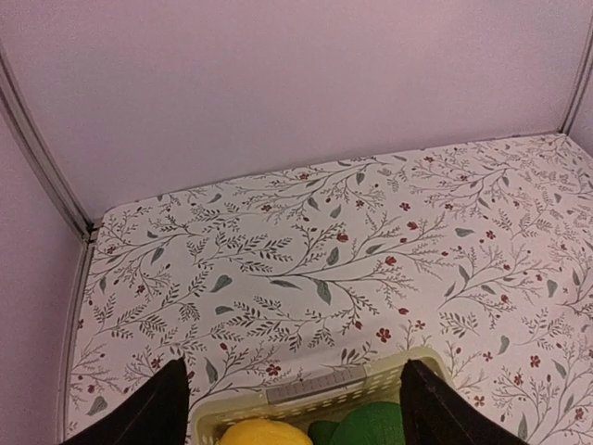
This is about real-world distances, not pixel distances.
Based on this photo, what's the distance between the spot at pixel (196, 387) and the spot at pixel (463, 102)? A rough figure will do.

Best guess: 65 centimeters.

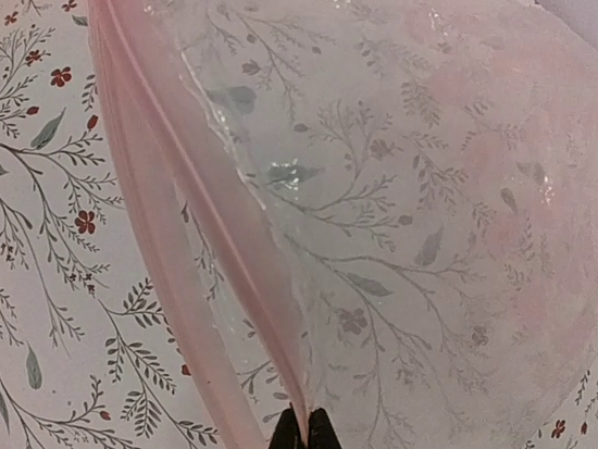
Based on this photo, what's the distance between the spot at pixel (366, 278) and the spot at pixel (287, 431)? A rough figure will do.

Best guess: 14 centimeters.

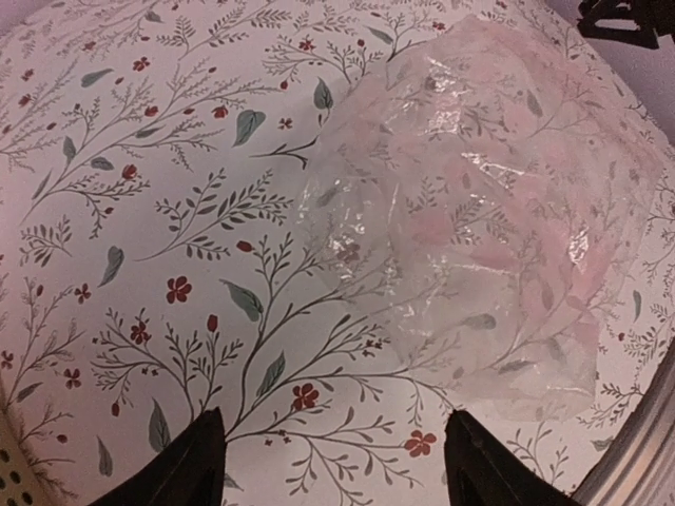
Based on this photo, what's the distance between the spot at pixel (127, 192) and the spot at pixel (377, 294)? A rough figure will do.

Best guess: 18 centimeters.

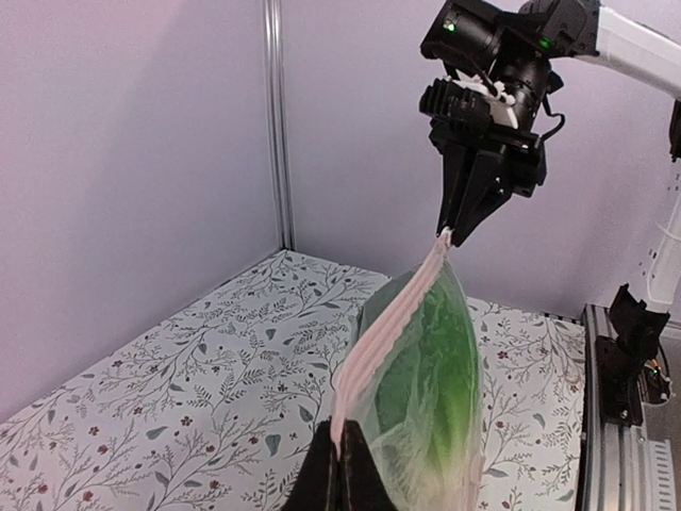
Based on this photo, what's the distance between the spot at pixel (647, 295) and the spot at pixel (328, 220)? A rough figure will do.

Best guess: 68 centimeters.

